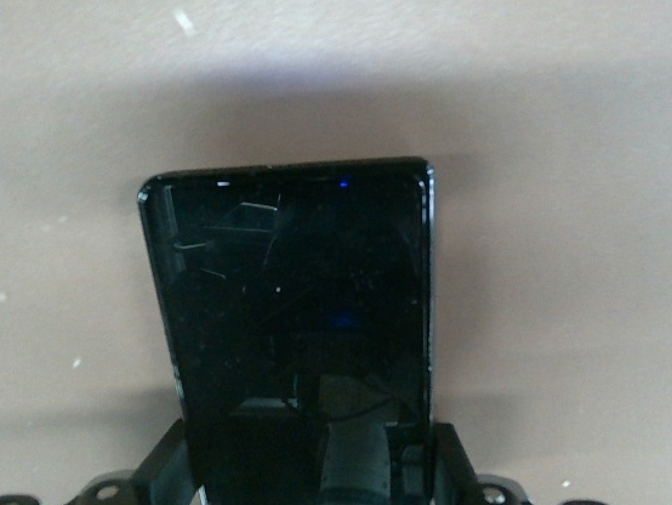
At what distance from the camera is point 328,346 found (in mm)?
116

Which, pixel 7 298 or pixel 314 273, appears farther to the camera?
pixel 7 298

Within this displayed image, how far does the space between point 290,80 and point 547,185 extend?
7.0 centimetres

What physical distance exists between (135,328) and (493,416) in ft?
0.366

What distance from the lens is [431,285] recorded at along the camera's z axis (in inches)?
4.39

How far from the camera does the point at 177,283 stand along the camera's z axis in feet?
0.372

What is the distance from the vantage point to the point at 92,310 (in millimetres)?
133

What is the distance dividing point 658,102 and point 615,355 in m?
0.072

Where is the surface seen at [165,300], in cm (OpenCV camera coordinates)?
(-4.2, 1.2, 11.5)

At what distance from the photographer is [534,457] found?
15.0 centimetres

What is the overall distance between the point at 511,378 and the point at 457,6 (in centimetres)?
10.3

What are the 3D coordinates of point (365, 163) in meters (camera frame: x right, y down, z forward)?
(0.007, -0.020, 0.105)

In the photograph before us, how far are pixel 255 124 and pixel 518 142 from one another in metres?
0.065

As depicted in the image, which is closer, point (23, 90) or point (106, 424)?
point (23, 90)

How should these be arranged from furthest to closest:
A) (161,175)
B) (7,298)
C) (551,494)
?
(551,494), (7,298), (161,175)

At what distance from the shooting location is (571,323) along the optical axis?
0.133m

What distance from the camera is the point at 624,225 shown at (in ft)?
0.404

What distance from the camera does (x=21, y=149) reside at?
4.68 inches

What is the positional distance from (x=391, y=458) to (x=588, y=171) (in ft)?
0.300

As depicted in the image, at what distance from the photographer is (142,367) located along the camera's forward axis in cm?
14.0

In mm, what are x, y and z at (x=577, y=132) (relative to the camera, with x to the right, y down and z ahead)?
(60, -30, 115)

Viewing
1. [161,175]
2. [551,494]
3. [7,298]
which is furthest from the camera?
[551,494]

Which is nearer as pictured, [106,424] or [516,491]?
[516,491]
